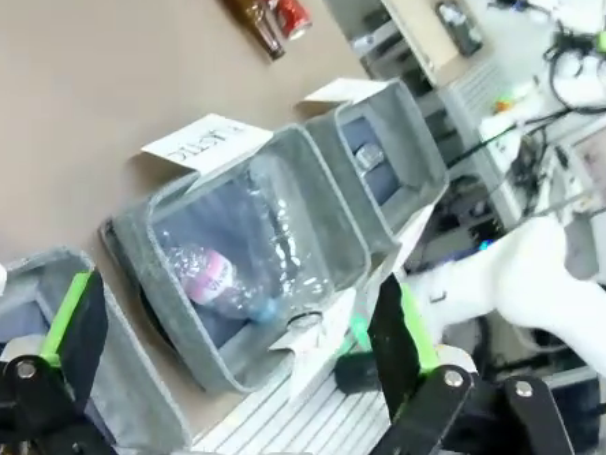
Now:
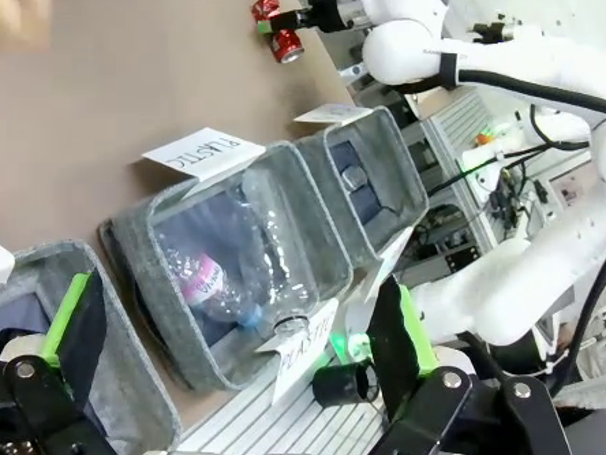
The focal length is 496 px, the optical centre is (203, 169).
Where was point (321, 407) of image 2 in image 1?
[344, 395]
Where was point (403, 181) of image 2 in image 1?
[421, 157]
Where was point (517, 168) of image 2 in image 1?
[538, 135]
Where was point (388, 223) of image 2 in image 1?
[407, 201]
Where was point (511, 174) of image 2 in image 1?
[531, 140]
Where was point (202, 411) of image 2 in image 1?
[215, 414]
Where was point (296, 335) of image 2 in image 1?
[310, 331]
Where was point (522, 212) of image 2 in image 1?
[544, 179]
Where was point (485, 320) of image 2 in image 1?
[506, 304]
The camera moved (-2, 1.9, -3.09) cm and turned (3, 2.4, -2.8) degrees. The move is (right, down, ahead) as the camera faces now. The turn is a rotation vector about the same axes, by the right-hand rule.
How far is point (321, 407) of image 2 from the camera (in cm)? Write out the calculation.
Match in image 1: (344, 395)
Lens distortion: too large to triangulate
Estimated depth ~ 84.3 cm
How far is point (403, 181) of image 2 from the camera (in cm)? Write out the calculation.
Match in image 1: (421, 157)
Lens distortion: too large to triangulate
Estimated depth ~ 92.1 cm
